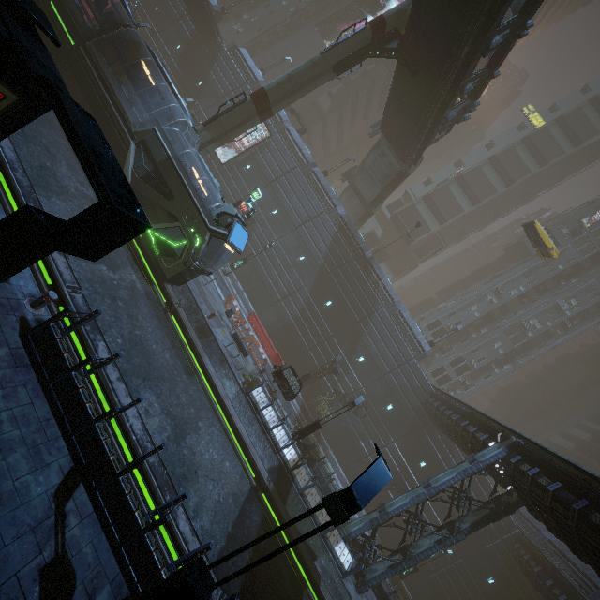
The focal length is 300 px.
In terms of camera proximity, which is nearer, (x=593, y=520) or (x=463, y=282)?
(x=593, y=520)

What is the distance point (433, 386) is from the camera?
2997 centimetres

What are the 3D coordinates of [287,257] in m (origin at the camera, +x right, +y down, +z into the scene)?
(-1.37, -4.61, 32.44)

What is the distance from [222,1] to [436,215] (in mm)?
51225

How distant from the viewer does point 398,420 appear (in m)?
30.1

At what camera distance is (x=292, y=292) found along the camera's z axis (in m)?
32.4

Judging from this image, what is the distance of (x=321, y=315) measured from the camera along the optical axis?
31.6 m

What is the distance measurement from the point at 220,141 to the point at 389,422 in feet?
95.6

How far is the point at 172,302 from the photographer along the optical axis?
15703 millimetres

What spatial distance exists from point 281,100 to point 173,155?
9985mm

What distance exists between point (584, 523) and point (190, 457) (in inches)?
589

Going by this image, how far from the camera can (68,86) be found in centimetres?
1820

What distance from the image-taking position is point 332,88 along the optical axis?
48.6 m

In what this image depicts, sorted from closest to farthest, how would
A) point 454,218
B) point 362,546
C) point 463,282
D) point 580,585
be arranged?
point 362,546 → point 580,585 → point 454,218 → point 463,282

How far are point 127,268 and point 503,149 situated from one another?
189 feet

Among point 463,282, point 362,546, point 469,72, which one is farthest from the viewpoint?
point 463,282

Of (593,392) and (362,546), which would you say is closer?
(362,546)

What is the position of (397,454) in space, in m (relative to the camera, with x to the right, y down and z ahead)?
(9.67, 15.22, 29.61)

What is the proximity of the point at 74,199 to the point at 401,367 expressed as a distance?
1134 inches

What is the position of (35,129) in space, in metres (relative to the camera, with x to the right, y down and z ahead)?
(-12.05, -7.74, 13.65)

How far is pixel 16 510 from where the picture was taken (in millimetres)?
4938

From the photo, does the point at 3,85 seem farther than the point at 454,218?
No

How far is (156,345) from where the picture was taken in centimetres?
1338
